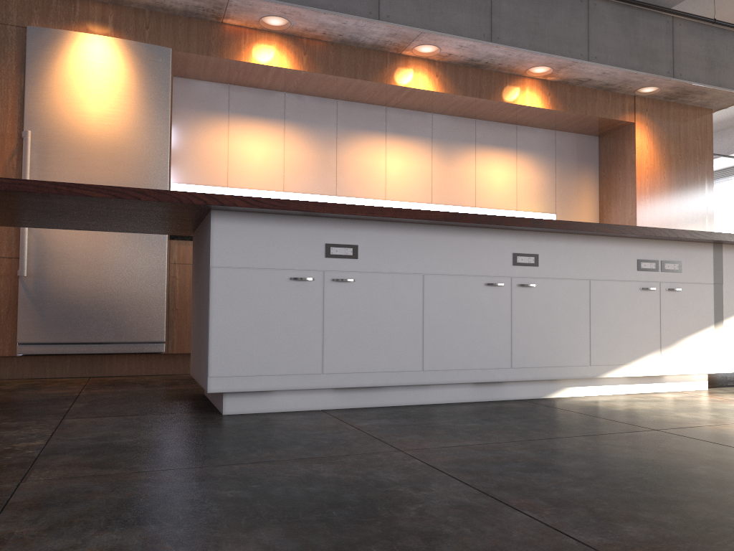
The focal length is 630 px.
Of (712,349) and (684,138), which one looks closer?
(712,349)

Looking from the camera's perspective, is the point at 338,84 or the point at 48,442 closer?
the point at 48,442

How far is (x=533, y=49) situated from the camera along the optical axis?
545 cm

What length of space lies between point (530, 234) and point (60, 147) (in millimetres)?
3290

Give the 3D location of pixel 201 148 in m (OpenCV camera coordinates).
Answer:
(-1.63, -1.19, 5.37)

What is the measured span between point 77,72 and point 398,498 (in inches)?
166

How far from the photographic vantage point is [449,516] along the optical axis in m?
1.42

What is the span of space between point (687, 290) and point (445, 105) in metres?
3.05

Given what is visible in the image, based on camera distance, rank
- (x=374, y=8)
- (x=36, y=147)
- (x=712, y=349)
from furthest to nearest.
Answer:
(x=374, y=8)
(x=36, y=147)
(x=712, y=349)

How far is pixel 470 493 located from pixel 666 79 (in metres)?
5.65

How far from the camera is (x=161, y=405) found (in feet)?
10.2

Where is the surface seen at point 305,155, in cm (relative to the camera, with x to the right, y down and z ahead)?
(-80, -121, 572)

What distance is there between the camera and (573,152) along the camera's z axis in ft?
22.5

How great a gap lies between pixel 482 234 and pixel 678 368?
1538 millimetres

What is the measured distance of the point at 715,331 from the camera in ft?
12.9

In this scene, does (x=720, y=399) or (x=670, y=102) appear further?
(x=670, y=102)

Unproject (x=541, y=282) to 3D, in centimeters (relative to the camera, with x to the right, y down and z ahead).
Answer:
(80, -4, 345)

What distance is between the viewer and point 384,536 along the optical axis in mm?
1291

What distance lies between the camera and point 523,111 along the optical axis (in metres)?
6.16

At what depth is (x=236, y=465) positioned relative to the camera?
188 centimetres

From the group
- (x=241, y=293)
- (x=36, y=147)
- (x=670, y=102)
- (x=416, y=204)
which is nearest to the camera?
(x=241, y=293)

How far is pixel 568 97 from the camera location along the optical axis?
6176 mm

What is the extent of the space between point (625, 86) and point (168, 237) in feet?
14.8
